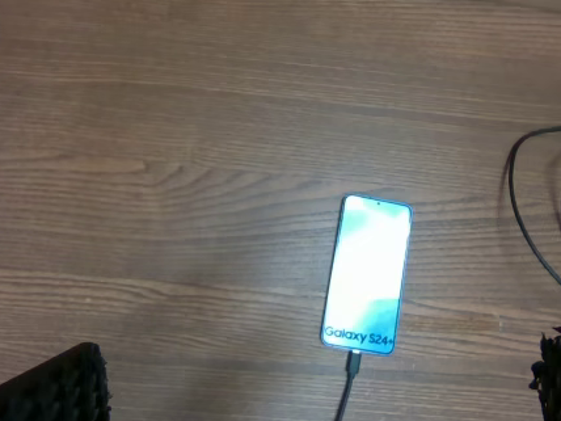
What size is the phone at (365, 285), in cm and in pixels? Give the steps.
Real size: about 15.6 cm
Edge pixels: (356, 349), (379, 200)
Size in the image = sqrt((379 - 356)^2 + (349 - 200)^2) = 151 px
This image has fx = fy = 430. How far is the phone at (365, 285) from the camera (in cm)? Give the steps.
Depth = focal length * real size / size in the image = 430 * 15.6 / 151 = 44.4 cm
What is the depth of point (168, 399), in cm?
40.7
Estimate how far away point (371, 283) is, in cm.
44.1
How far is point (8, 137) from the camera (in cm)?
43.6
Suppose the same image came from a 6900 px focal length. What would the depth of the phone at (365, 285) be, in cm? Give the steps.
Depth = focal length * real size / size in the image = 6900 * 15.6 / 151 = 712.8 cm
